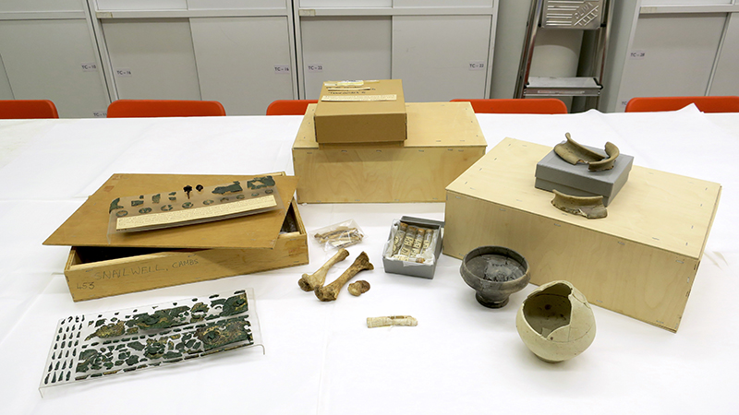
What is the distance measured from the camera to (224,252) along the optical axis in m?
1.08

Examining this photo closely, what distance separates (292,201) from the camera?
1.24 meters

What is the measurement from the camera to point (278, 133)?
75.9 inches

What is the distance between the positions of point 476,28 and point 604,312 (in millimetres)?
2457

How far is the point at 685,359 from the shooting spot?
2.88 ft

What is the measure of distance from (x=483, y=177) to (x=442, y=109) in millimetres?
507

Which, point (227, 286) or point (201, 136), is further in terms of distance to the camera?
point (201, 136)

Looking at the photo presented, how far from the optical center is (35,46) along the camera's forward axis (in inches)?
122

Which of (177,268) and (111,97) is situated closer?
(177,268)

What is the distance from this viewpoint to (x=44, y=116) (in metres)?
2.17

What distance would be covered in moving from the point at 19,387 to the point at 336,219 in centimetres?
80

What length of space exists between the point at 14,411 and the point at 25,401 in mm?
21

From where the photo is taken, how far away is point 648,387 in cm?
82

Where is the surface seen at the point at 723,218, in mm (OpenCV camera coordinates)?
(994, 30, 1311)

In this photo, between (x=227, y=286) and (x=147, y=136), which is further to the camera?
(x=147, y=136)

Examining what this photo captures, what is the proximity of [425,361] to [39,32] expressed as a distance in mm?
3442

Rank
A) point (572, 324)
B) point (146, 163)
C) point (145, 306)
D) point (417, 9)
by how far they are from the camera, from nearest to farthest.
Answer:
point (572, 324)
point (145, 306)
point (146, 163)
point (417, 9)

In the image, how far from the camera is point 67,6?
9.73 feet

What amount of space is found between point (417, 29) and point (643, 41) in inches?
59.0

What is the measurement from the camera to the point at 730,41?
121 inches

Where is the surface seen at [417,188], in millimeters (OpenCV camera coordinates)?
(145, -58, 1425)

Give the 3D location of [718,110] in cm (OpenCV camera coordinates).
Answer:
(156, -44, 210)

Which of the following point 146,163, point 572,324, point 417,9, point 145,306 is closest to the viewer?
point 572,324
